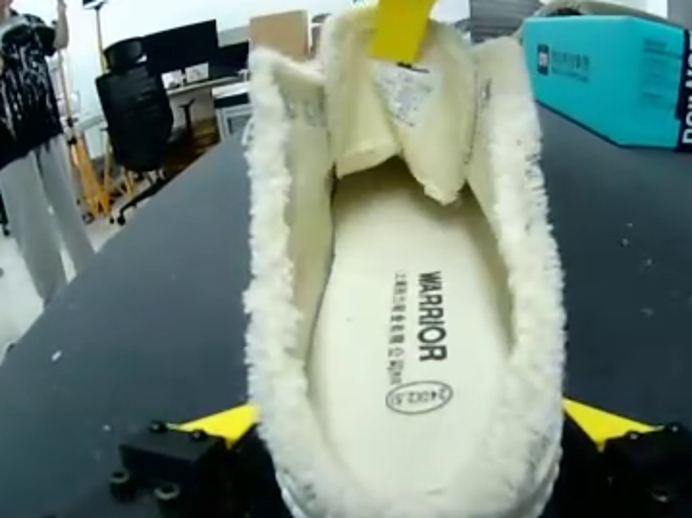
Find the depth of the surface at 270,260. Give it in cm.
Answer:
roughly 9.4 centimetres
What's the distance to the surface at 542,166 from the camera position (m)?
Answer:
roughly 0.305 metres
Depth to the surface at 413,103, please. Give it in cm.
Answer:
roughly 14.1 centimetres
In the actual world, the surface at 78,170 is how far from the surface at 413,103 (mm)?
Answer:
roughly 3242 millimetres
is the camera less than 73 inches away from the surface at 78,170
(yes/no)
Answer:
no
